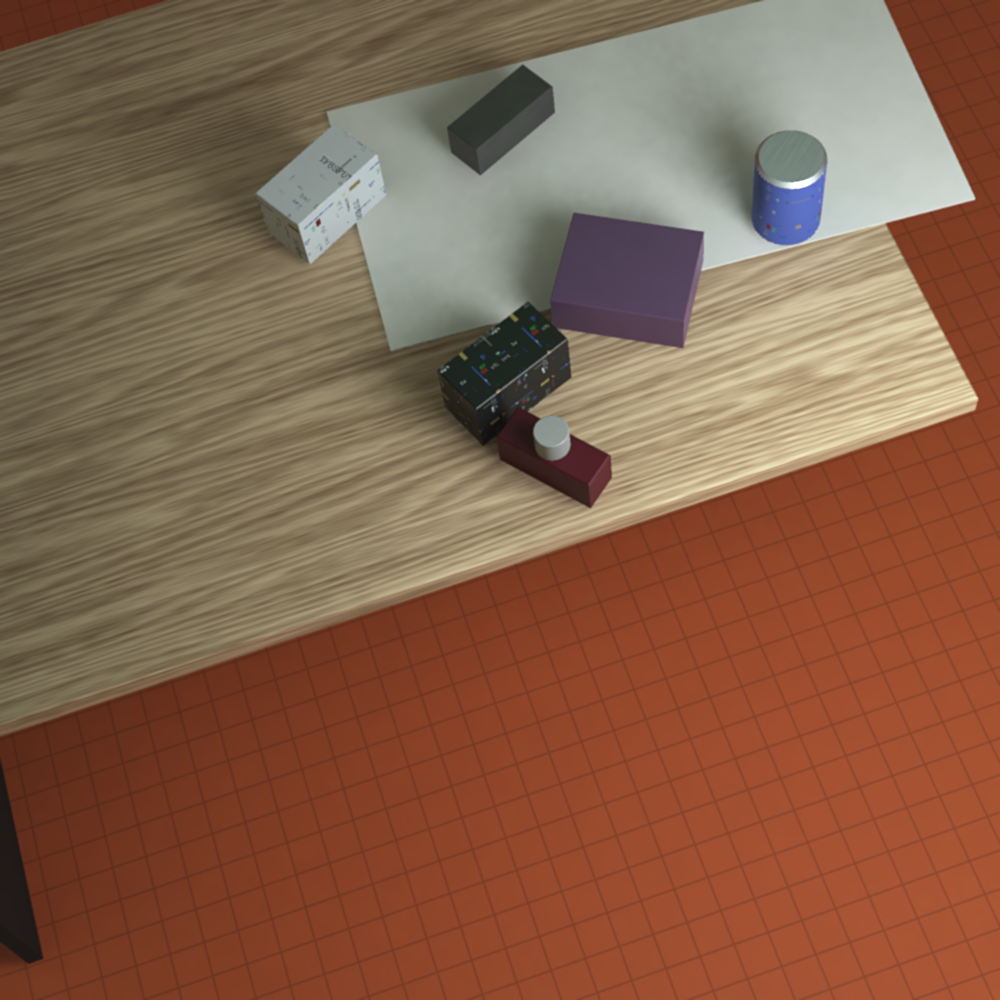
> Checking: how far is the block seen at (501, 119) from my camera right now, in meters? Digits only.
2.1
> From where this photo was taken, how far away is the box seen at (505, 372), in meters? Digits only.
1.9
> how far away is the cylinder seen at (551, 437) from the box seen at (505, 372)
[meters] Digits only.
0.1
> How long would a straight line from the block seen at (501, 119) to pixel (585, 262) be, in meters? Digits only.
0.2
